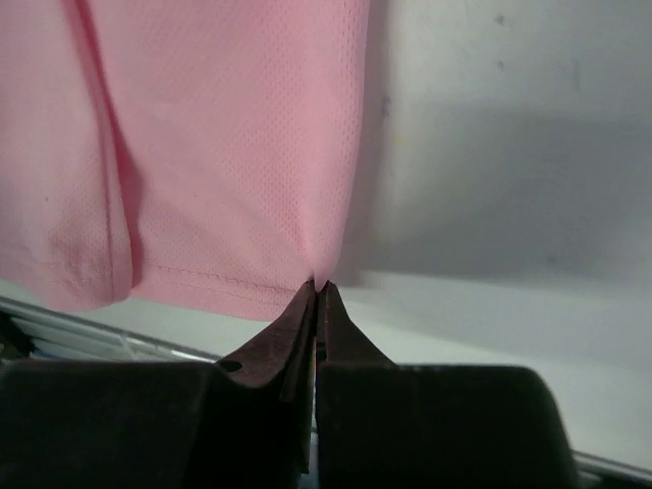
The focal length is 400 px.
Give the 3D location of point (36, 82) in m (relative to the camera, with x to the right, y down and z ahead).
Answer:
(-0.092, -0.050, 0.123)

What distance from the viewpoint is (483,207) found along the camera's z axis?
12.0 centimetres

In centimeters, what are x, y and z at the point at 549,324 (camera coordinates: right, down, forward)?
(8.0, 3.1, 14.8)

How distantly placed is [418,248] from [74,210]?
0.127 metres

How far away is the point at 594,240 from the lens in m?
0.118

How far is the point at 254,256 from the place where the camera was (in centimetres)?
15.0

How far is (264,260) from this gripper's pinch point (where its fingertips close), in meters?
0.024

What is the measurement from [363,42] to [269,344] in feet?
0.240

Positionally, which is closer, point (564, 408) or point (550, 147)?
point (550, 147)

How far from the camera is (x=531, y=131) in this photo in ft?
0.329

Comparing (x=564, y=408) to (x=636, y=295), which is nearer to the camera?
(x=636, y=295)

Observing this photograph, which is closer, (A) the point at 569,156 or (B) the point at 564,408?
(A) the point at 569,156

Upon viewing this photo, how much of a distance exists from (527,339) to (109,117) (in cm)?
17.1

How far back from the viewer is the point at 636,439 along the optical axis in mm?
190

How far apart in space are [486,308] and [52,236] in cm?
17.2

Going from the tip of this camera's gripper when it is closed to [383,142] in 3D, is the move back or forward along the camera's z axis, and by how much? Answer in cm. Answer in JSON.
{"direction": "back", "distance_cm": 3.6}

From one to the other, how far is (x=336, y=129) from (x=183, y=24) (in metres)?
0.048

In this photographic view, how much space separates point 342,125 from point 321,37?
0.073ft

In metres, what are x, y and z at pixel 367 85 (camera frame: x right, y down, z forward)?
(0.008, -0.041, 0.103)

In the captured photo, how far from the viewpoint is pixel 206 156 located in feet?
0.417

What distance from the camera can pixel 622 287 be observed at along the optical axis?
5.03 inches

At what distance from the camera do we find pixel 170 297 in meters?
0.181

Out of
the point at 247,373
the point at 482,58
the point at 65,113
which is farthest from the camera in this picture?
the point at 65,113

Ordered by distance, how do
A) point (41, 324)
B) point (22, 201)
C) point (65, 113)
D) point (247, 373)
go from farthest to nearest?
1. point (41, 324)
2. point (22, 201)
3. point (65, 113)
4. point (247, 373)

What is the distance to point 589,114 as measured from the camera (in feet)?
0.308

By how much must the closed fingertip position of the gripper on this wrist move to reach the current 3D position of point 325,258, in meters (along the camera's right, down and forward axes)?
(0.002, -0.013, -0.009)

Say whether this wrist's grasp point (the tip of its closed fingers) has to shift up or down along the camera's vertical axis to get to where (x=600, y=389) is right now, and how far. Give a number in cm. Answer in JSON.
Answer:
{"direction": "down", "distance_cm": 4.4}
